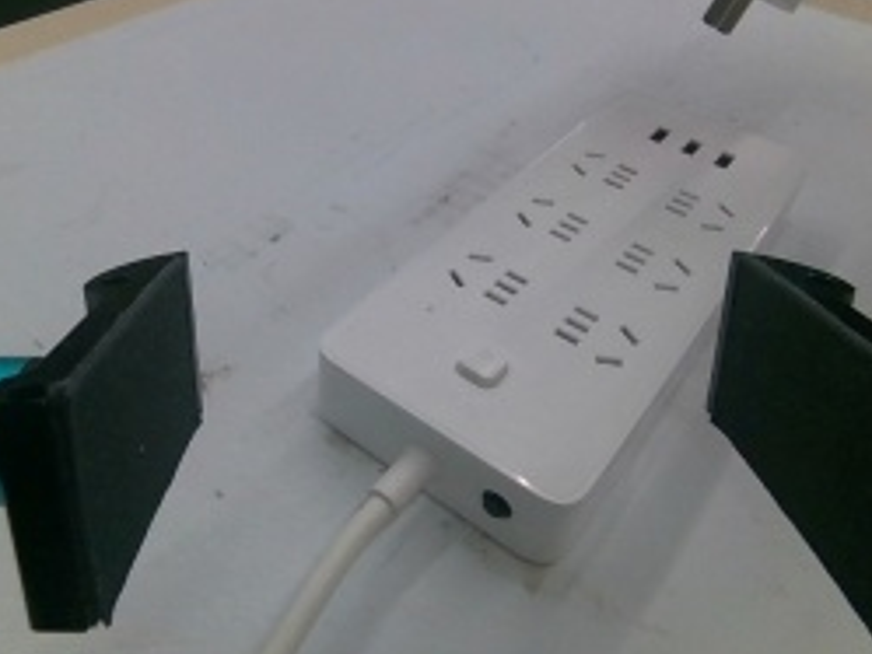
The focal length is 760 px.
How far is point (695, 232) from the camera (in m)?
0.269
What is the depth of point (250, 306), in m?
0.273
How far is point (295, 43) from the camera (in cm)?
44.2
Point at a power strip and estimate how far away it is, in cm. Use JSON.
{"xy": [506, 358], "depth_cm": 21.4}
